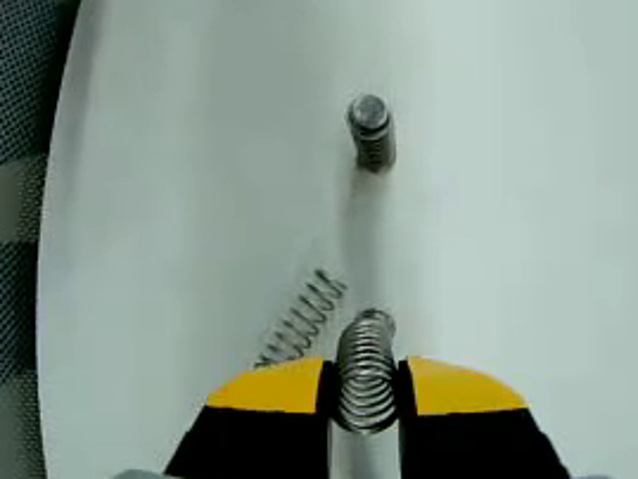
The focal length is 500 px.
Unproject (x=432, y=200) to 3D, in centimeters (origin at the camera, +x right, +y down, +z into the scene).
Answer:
(4.9, -1.6, 21.2)

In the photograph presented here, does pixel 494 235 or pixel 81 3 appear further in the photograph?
pixel 81 3

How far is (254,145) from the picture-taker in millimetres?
226

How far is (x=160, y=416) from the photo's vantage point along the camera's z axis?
22.3 cm

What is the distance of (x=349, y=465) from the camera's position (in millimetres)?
208

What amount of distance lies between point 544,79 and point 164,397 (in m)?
0.233

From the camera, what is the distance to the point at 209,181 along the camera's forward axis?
0.749 ft

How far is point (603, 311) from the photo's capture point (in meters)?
0.196

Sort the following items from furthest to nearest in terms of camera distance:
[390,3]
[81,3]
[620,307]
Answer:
[81,3] → [390,3] → [620,307]

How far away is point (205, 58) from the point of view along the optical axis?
0.235 metres

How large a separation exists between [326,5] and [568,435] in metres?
0.235

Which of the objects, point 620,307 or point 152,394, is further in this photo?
point 152,394

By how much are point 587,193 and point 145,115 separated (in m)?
0.215

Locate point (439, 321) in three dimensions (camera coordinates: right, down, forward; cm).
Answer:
(5.0, 3.6, 20.7)

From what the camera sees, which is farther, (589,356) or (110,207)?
(110,207)

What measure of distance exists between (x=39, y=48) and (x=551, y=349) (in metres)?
0.317

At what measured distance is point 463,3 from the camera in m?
0.217

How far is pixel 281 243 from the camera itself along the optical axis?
0.724 feet

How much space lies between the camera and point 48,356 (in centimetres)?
23.4

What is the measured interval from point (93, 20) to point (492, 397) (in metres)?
0.275

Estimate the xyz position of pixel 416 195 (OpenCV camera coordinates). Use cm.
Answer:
(4.2, -1.9, 21.3)

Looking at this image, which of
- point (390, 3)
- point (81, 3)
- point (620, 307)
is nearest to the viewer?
point (620, 307)
